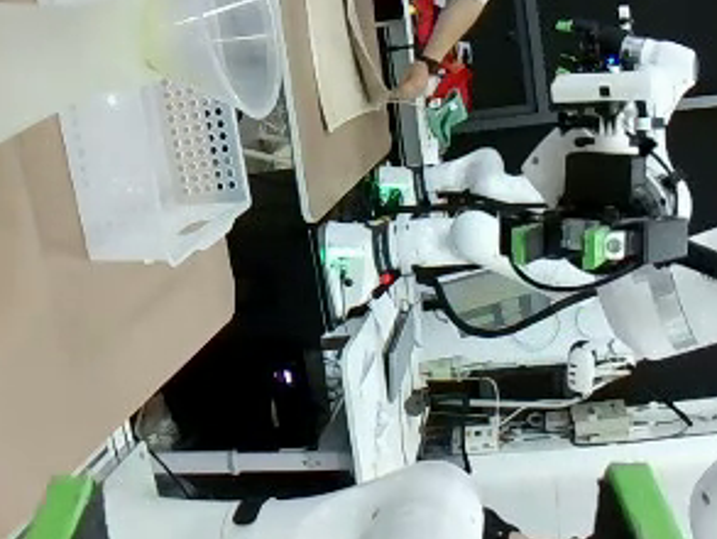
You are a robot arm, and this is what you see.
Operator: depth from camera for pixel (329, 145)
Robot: 2.04 meters
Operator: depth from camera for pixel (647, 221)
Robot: 0.58 meters
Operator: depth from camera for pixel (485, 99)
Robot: 4.86 meters
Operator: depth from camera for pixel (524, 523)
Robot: 4.21 meters
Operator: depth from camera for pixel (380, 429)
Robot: 2.19 meters
